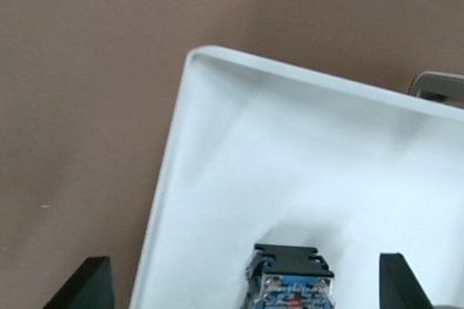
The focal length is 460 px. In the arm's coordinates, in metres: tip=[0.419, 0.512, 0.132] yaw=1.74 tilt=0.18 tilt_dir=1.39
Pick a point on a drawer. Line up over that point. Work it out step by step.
Drawer: at (214, 154)
Where the gripper would land: (232, 200)
Error right in the image ≈ -0.008 m
Error up in the image ≈ 0.024 m
Image right, in the arm's axes = (cos(yaw), sin(yaw)) = (cos(1.74), sin(1.74)) = (-0.168, 0.986)
Image up, in the arm's axes = (-sin(yaw), cos(yaw)) = (-0.986, -0.168)
Move = error right * image right + error up * image up = -0.008 * (-0.168, 0.986) + 0.024 * (-0.986, -0.168) = (-0.022, -0.012) m
Target = tip + move = (0.419, 0.512) + (-0.022, -0.012) = (0.397, 0.500) m
Distance to move = sqrt((-0.022)^2 + (-0.012)^2) = 0.025 m
Lined up already (within 0.02 m)? 0.025 >= 0.02, so no
